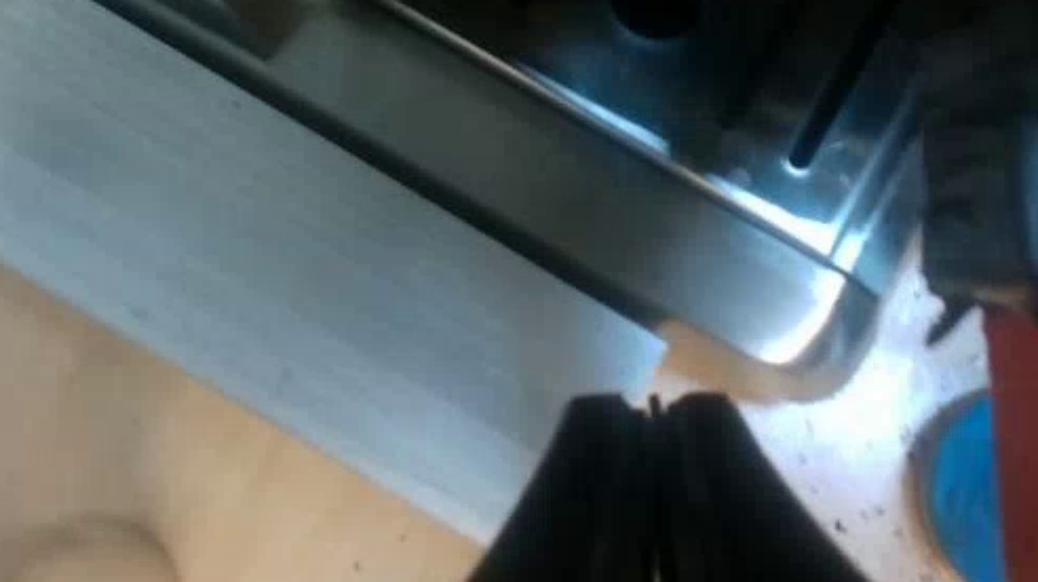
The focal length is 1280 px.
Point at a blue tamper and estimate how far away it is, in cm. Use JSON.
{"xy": [960, 492], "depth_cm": 28.2}
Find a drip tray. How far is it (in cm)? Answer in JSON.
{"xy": [756, 41], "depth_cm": 25.0}
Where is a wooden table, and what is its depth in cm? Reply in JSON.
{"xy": [60, 458], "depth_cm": 27.9}
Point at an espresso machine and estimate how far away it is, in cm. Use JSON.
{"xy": [334, 228], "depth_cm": 24.2}
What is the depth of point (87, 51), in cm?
24.3
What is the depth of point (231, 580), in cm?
27.8
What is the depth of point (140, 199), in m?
0.240
